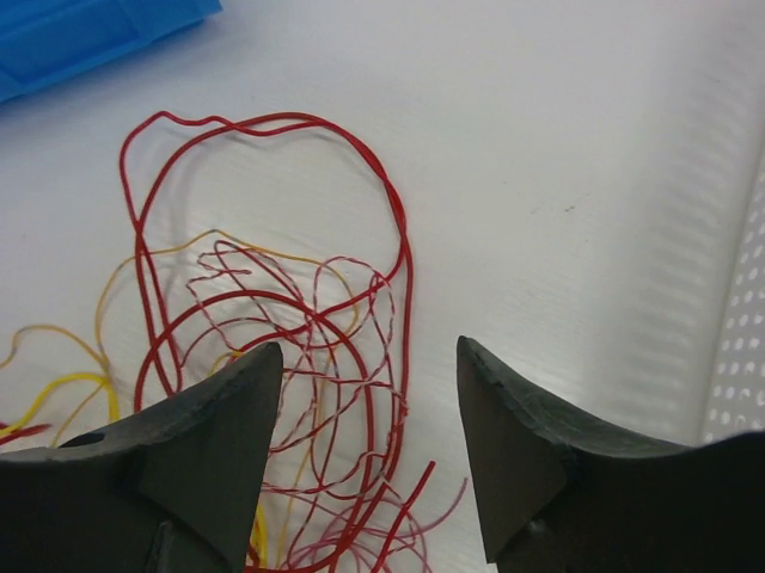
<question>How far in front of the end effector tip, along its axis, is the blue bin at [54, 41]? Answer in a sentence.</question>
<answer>Looking down the gripper's axis, the fingertips are behind the blue bin at [54, 41] by 15.3 cm.</answer>
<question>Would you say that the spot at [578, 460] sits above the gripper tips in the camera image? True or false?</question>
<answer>False.</answer>
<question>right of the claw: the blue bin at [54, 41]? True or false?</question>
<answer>False.</answer>
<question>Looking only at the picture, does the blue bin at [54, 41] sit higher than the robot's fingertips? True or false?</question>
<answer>True.</answer>
